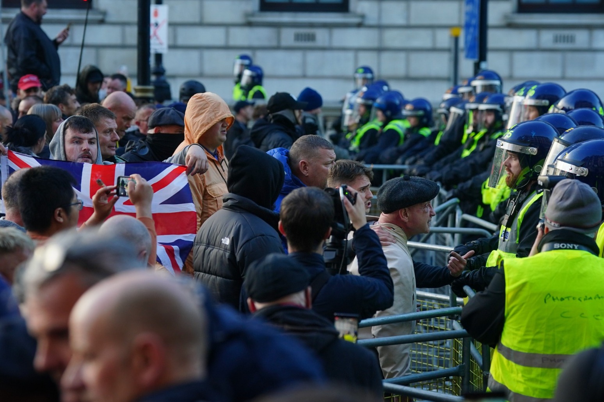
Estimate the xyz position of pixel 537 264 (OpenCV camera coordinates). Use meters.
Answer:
(0.98, 0.27, 6.99)

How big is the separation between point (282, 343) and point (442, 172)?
52.7 feet

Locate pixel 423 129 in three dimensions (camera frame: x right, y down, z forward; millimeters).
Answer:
(1997, -1180, 27594)

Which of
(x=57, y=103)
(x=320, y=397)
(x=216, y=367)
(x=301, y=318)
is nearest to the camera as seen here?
(x=320, y=397)

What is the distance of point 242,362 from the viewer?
4051 mm

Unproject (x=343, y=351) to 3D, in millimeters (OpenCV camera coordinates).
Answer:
(139, 501, 5566)

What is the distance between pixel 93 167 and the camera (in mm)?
9687

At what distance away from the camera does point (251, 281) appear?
5.82 meters

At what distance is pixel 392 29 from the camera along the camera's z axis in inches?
1628

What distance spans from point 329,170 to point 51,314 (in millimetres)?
6241

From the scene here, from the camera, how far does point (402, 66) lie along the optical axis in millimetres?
41594

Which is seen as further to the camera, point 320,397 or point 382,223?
point 382,223

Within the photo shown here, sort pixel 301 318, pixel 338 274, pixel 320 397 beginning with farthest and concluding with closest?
pixel 338 274 → pixel 301 318 → pixel 320 397

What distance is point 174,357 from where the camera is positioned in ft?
12.0

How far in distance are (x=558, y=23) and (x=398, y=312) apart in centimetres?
3348

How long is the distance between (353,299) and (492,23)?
3517 centimetres

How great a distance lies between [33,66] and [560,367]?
13261 mm

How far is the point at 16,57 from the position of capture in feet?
64.2

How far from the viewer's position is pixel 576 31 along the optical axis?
41.6 meters

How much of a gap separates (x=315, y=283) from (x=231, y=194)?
2.05m

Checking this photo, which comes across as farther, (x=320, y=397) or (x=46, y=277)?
(x=46, y=277)

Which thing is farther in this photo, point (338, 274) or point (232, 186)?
point (232, 186)

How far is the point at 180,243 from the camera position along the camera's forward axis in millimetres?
9711
